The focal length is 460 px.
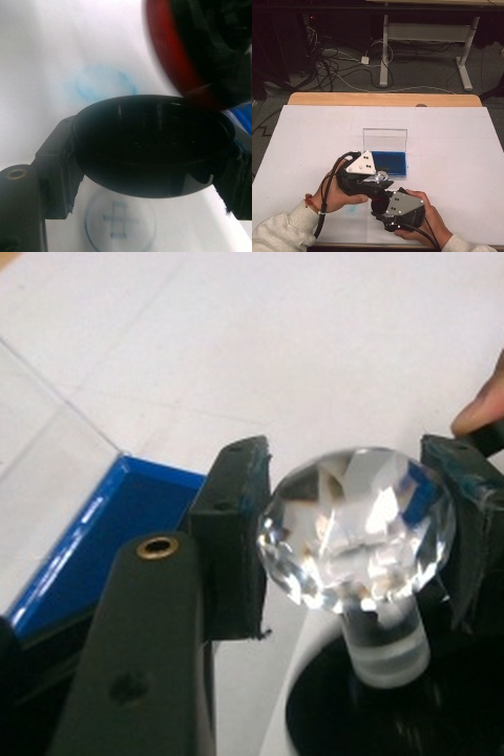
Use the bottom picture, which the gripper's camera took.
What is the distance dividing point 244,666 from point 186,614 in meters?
0.15

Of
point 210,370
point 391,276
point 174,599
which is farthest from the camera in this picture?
point 391,276

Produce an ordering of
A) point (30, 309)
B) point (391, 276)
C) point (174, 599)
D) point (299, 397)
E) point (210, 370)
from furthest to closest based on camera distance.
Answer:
1. point (30, 309)
2. point (391, 276)
3. point (210, 370)
4. point (299, 397)
5. point (174, 599)

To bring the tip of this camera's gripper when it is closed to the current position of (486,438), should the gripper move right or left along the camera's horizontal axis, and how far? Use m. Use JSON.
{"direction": "right", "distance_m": 0.045}

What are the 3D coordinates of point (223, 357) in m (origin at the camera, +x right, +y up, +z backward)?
(-0.018, 0.100, -0.318)

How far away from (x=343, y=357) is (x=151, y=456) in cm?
13.9

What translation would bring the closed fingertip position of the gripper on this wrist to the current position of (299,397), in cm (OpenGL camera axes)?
(0.9, 6.2, -18.0)

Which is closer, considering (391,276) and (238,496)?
(238,496)

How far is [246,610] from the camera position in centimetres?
8.6

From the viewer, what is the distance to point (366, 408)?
272mm

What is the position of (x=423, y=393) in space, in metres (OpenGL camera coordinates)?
(0.106, 0.068, -0.270)

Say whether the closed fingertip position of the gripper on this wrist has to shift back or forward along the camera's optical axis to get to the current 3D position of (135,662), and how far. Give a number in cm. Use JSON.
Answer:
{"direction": "back", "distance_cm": 4.9}

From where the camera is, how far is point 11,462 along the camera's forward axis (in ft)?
0.92

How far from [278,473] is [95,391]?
0.474ft

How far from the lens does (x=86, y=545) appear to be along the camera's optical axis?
0.764ft

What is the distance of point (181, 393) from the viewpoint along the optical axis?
0.999 feet

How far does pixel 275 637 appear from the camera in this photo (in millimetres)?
206

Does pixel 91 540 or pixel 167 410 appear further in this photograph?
pixel 167 410

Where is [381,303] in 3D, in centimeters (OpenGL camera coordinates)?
(9.5, 14.8, -32.5)

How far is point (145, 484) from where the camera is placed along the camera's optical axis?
0.25 metres

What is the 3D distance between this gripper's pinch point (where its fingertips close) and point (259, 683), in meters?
0.12

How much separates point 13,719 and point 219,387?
258mm

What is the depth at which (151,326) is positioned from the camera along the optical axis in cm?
35.0

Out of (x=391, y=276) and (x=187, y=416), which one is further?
(x=391, y=276)

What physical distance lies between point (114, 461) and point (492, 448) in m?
0.20

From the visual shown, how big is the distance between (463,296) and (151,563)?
1.099ft

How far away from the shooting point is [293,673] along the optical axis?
196 mm
